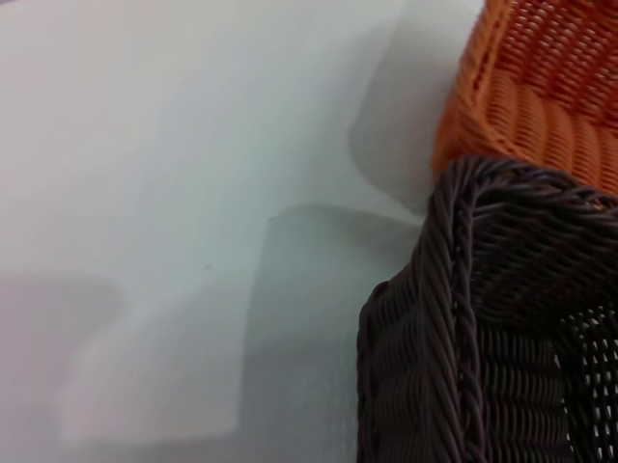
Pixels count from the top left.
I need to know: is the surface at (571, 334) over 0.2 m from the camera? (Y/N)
Y

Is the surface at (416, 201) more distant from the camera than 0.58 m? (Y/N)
N

